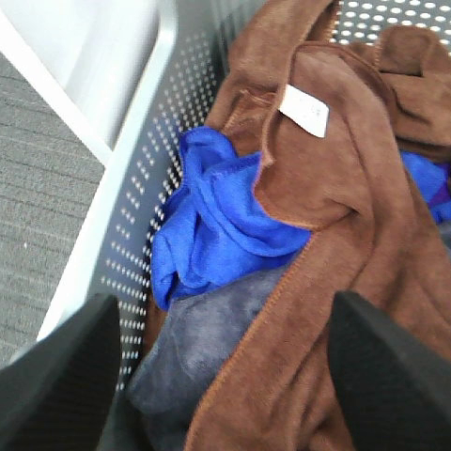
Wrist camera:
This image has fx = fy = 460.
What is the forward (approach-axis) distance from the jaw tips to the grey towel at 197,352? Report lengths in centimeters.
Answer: About 13.6 centimeters, forward only.
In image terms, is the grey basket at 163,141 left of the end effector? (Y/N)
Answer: Y
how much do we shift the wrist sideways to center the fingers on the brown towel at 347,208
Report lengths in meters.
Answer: 0.078 meters right, more or less.
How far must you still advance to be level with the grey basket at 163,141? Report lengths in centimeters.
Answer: The grey basket at 163,141: 21.1 centimeters.
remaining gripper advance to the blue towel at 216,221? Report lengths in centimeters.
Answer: That'd be 19.6 centimeters.
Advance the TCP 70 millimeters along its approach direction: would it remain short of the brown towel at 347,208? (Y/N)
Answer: Y
